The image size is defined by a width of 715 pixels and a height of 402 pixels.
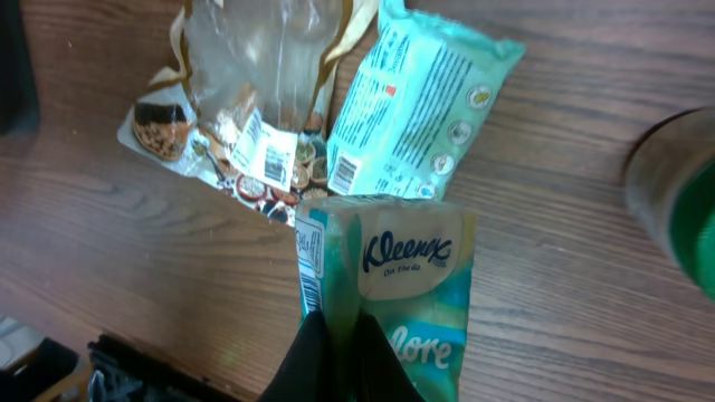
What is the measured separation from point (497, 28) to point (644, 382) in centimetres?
22.1

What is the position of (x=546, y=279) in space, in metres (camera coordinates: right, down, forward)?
(0.115, 0.048, 0.216)

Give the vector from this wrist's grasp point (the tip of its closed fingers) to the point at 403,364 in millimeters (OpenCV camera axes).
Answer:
(14, 11, 5)

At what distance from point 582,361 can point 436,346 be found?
17.7cm

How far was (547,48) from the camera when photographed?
18.0cm

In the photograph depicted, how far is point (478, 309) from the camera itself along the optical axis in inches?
9.37

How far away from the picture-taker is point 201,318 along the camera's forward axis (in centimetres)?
35.3

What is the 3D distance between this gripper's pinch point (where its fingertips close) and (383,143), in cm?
12.7

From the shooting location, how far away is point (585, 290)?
8.22 inches

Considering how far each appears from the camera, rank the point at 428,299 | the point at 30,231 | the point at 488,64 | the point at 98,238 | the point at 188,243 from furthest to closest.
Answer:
the point at 30,231 → the point at 98,238 → the point at 188,243 → the point at 488,64 → the point at 428,299

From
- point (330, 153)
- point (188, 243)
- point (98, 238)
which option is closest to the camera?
point (330, 153)

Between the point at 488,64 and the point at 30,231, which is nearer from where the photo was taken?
the point at 488,64

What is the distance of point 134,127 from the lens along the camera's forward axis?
0.762 ft

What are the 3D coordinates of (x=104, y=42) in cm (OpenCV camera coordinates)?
(-20.1, -12.6, 28.8)

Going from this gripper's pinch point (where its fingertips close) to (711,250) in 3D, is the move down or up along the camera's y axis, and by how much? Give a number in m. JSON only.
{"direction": "up", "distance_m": 0.019}

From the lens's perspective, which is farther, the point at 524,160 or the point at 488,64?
the point at 524,160

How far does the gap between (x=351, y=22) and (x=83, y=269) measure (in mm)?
414

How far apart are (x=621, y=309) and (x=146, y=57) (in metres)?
0.365

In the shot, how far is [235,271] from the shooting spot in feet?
1.032

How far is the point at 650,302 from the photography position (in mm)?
198

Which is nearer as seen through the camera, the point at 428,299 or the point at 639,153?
the point at 428,299

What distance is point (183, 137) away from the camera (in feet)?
0.798

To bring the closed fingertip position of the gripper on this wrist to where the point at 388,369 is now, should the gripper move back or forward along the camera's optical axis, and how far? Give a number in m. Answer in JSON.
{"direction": "back", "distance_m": 0.030}

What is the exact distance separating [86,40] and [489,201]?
1.110 feet

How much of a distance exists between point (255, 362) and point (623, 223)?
0.315 m

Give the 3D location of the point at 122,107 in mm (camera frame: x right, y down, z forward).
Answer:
(-196, -78, 304)

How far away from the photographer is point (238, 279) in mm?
316
